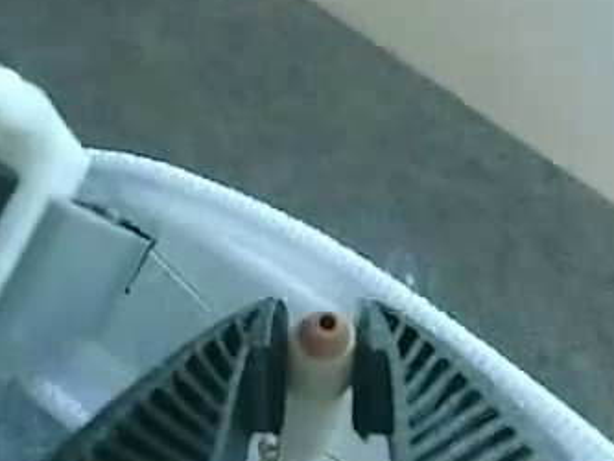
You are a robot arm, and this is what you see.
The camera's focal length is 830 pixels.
**The spot at [161, 371] to the beige pencil seen at [319, 366], how far (cm)?**
about 2.5 cm

**How much extra distance from the camera does the spot at [592, 281] have compared with the beige pencil seen at [319, 366] (cm)?**
about 30.9 cm

**Is it the spot at [17, 56] or the spot at [541, 284] that's closer to the camera?**
the spot at [541, 284]

**Looking from the camera, how much further away is the spot at [496, 137] than the spot at [161, 371] (cm)?**
about 40.4 cm

**Distance from the spot at [496, 137] to the spot at [17, 56] (cm)?**
about 29.1 cm

**How far away does the spot at [227, 83] sit from the point where this was shot (cm)?**
about 50.8 cm

**Compute the depth of the spot at [165, 120] in camera coordinates. Answer in cm.**
about 47.1 cm

**Could you tell me how far apart the spot at [592, 281] and the spot at [165, 120] really are (cm)?**
about 25.0 cm

